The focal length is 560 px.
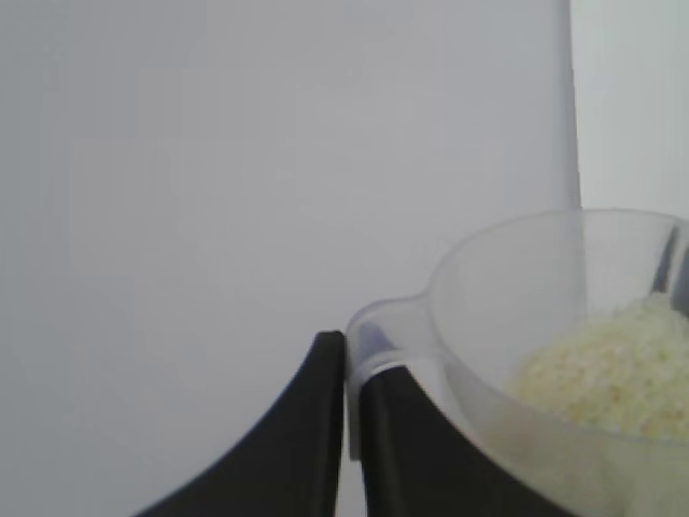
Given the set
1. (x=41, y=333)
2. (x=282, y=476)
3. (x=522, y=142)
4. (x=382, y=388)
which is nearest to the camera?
(x=282, y=476)

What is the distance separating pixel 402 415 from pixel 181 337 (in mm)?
348

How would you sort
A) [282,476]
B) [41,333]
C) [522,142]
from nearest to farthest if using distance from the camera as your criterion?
1. [282,476]
2. [41,333]
3. [522,142]

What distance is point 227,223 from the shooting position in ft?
1.385

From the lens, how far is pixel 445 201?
46.1 cm

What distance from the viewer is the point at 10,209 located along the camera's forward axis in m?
0.402

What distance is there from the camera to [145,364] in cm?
39.9

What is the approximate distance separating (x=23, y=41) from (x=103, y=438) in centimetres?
30.0

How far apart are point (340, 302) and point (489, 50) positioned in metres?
0.263

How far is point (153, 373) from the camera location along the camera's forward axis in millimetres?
400

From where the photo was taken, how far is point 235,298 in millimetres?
415

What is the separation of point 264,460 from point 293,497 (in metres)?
0.010

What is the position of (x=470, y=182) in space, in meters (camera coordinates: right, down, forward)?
(0.101, -0.052, 0.470)

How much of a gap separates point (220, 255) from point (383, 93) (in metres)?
0.190

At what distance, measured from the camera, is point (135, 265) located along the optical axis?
40.8 cm

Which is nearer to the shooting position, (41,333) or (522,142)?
(41,333)

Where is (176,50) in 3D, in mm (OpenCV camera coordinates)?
(-138, -153, 440)

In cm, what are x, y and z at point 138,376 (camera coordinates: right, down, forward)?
(-15.2, 9.4, 39.8)

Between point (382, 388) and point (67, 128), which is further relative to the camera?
point (67, 128)

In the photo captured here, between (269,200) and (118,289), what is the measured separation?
0.415 ft

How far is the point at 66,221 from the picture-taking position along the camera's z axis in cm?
40.6

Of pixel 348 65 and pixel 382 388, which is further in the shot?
pixel 348 65

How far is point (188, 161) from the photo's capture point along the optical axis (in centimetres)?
42.6
